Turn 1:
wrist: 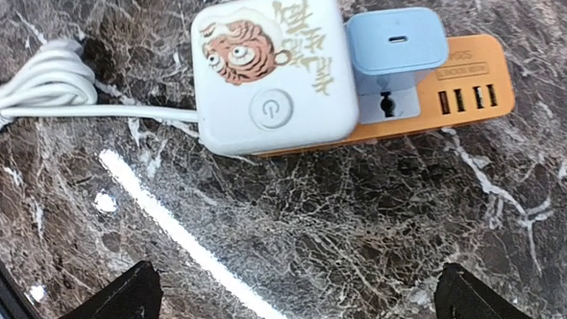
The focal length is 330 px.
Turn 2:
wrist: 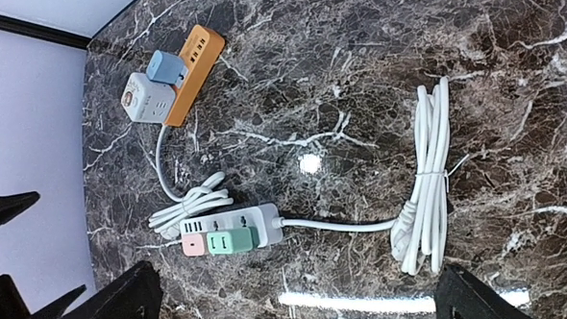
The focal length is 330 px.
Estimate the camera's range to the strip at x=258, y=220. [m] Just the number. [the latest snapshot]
0.365
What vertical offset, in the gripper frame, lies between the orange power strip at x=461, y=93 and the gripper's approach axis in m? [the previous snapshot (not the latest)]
up 0.029
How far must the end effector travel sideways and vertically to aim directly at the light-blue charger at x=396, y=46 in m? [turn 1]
right 0.039, up 0.059
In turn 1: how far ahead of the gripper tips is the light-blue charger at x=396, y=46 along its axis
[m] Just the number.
0.065
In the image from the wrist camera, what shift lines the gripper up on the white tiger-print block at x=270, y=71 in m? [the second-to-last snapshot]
left 0.010, up 0.054
